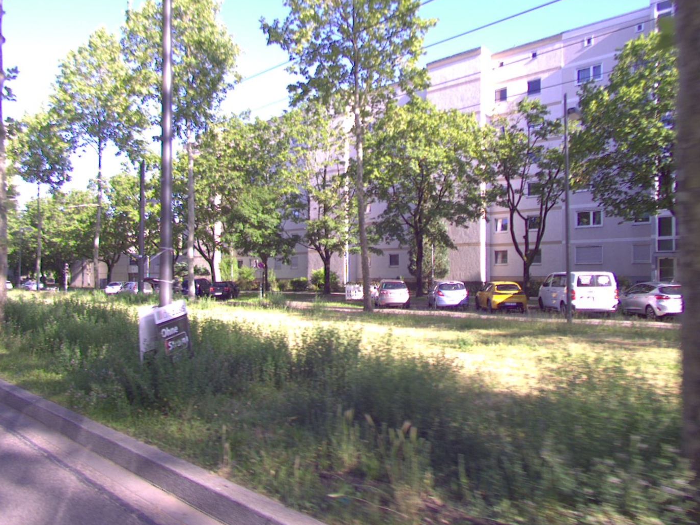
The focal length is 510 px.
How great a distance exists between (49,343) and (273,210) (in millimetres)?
29219

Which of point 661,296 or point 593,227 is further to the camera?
point 593,227

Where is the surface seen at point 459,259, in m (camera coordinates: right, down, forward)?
(9.55, -0.20, 44.06)

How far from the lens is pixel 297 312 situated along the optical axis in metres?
19.0

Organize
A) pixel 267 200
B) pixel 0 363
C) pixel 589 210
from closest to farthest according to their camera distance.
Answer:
pixel 0 363, pixel 267 200, pixel 589 210

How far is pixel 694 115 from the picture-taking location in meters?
2.38

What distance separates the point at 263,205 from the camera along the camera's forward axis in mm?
36547

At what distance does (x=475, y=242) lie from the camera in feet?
141

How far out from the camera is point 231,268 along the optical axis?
62937 mm

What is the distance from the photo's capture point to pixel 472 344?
9293 mm

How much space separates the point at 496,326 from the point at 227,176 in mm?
30929

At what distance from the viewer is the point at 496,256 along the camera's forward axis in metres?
44.1

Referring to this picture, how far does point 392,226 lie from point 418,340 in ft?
77.5

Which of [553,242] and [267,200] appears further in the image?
[553,242]

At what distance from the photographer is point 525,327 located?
1217 centimetres

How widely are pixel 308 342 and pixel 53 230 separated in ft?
267

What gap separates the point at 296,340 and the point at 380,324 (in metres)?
4.46

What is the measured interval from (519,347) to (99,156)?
34.5 meters

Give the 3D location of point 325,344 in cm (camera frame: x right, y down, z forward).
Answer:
(-48, 155, 987)

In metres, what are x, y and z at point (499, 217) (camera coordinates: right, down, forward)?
(12.92, -3.77, 43.75)

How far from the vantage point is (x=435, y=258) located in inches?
1638

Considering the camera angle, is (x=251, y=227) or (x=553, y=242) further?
(x=553, y=242)

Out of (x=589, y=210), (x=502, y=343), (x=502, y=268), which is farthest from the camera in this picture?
(x=502, y=268)
